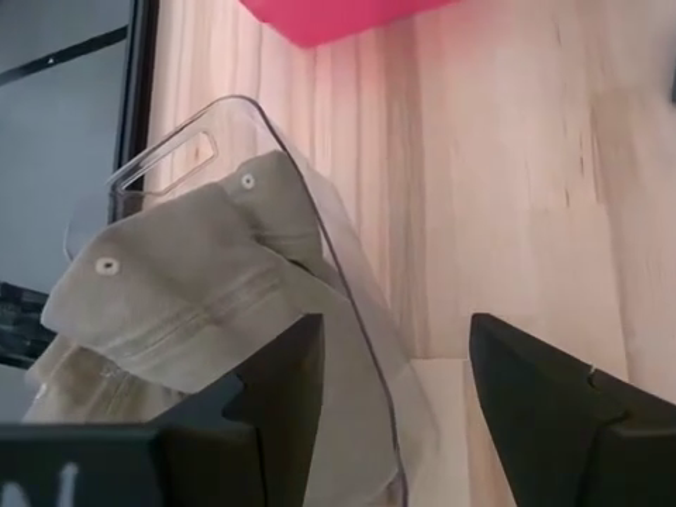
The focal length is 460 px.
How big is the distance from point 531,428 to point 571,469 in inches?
0.43

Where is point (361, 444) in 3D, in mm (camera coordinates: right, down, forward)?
(13, 101, 240)

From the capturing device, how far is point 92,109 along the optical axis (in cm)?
207.6

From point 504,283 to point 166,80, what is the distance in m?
0.38

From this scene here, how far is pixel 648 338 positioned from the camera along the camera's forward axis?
0.25m

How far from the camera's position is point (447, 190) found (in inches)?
12.49

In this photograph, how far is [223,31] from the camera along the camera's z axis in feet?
1.45

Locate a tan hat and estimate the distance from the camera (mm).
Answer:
(186, 295), 202 mm

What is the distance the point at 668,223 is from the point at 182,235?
0.874ft

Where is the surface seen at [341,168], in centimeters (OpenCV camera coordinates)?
(0.3, -6.6, 35.7)

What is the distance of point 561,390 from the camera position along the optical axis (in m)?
0.07

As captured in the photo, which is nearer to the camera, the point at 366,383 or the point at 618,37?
the point at 366,383

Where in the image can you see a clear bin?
(186, 134)

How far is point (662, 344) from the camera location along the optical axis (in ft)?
0.81

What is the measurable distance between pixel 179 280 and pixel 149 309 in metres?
0.02

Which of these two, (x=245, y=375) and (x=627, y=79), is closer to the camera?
(x=245, y=375)

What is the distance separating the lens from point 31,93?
2.30m

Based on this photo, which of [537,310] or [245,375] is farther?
[537,310]

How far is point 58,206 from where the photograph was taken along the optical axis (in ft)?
6.67
